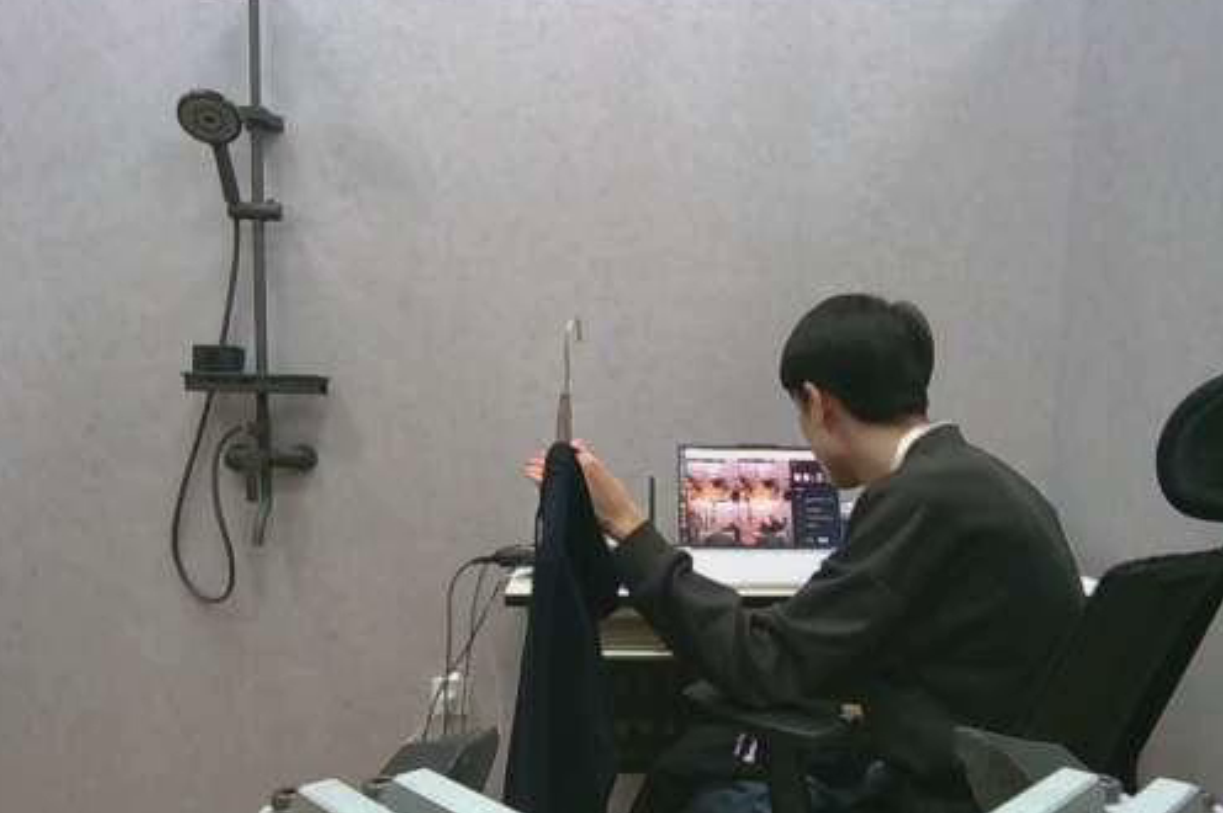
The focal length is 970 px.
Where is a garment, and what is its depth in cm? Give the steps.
Pixel: (943, 609)
Endpoints: (767, 703), (963, 441)
Size in the image = √((963 − 767)² + (703 − 441)²) = 327 px
Real size ≈ 40.4 cm
Depth = focal length × real size / size in the image = 970 × 40.4 / 327 = 119.8 cm
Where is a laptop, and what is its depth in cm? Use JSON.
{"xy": [760, 518], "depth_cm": 203.5}
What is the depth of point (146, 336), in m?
2.099
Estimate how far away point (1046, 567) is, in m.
1.168
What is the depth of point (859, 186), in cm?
218.1
